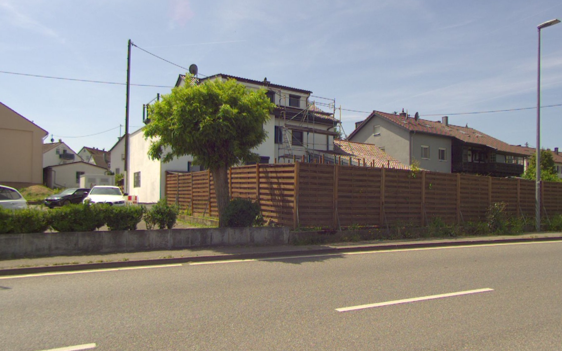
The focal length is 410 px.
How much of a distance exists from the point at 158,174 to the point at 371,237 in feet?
41.0

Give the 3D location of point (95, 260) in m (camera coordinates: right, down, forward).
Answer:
(-3.50, 1.54, 7.45)

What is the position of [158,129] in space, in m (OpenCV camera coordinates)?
(-3.15, -1.13, 10.39)

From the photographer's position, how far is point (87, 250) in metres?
8.58

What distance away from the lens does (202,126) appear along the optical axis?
32.3ft

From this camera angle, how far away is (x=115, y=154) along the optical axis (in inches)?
3014

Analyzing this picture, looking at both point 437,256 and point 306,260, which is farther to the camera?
point 437,256

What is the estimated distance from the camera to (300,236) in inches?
429

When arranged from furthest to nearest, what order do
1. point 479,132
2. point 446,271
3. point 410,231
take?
point 479,132 > point 410,231 > point 446,271

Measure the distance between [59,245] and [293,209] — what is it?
228 inches

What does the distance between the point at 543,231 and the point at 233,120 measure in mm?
11860

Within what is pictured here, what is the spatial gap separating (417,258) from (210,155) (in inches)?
227

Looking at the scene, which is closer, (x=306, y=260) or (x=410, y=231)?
(x=306, y=260)

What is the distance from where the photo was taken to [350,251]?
1003 centimetres

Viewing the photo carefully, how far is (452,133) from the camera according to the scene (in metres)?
43.5

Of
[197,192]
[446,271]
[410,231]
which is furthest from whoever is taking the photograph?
[197,192]

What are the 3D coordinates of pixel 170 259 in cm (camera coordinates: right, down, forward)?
(-227, 165, 816)

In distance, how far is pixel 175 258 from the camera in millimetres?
8211

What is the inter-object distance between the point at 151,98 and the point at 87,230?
367cm

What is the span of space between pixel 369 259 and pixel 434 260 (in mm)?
1437

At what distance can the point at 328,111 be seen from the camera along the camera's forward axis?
32.1 m

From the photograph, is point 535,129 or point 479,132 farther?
point 479,132

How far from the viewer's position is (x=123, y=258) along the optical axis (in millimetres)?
7751
